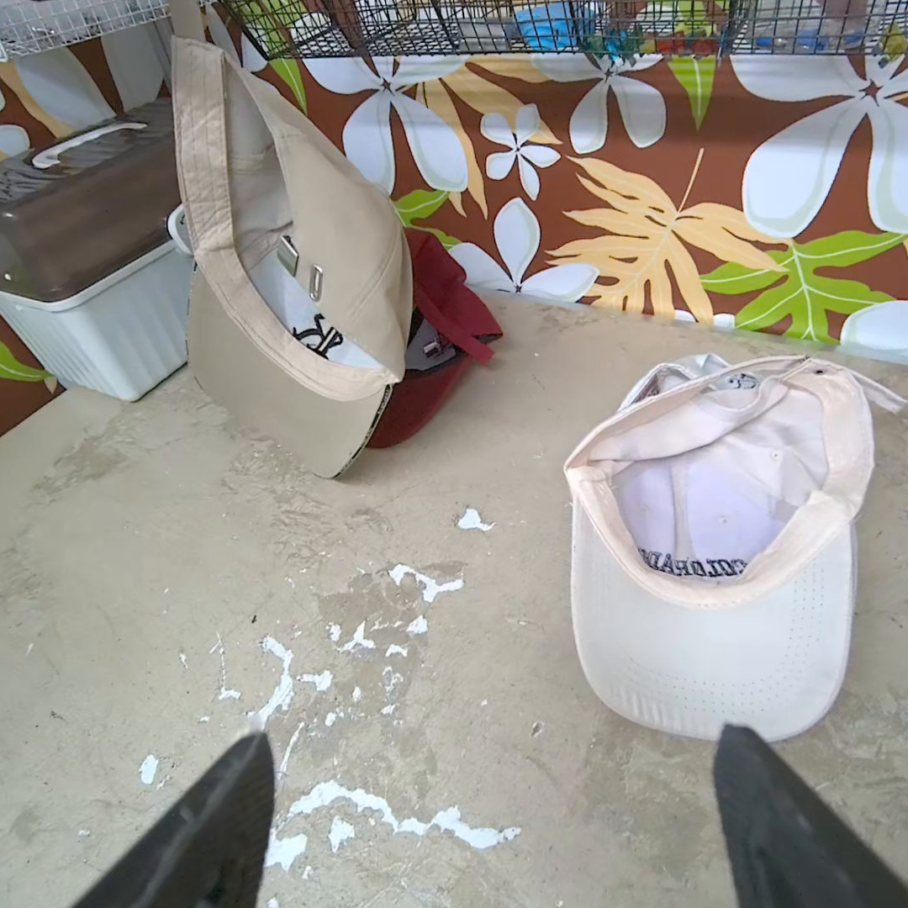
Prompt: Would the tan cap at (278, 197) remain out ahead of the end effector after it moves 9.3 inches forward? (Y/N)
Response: Y

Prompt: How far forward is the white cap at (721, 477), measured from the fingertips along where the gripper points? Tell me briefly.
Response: 13.3 inches from the fingertips.

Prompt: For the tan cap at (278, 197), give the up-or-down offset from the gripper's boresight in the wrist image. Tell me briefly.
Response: Just 2.1 inches up.

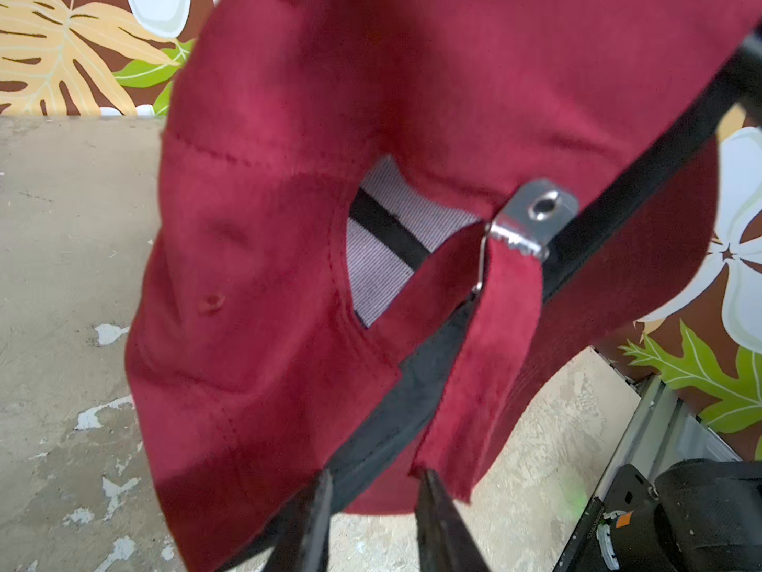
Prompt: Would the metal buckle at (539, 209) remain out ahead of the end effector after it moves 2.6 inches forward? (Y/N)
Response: N

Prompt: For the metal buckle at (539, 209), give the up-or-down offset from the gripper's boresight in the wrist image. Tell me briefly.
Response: Just 2.6 inches up.

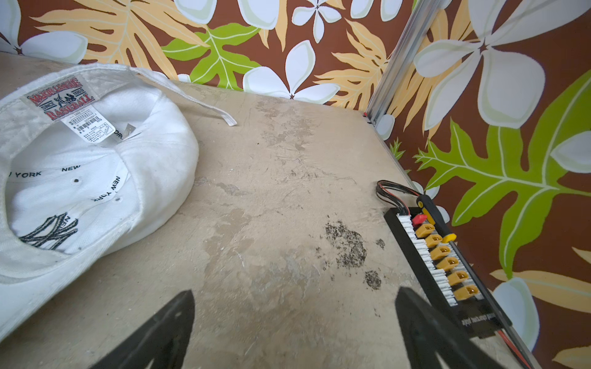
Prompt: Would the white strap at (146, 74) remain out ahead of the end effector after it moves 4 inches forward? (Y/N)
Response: Y

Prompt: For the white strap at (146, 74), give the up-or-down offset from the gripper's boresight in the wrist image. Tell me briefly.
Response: Just 3.4 inches up.

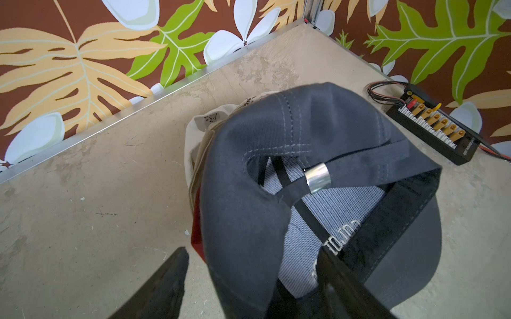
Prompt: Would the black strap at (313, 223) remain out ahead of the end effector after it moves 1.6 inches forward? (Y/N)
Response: Y

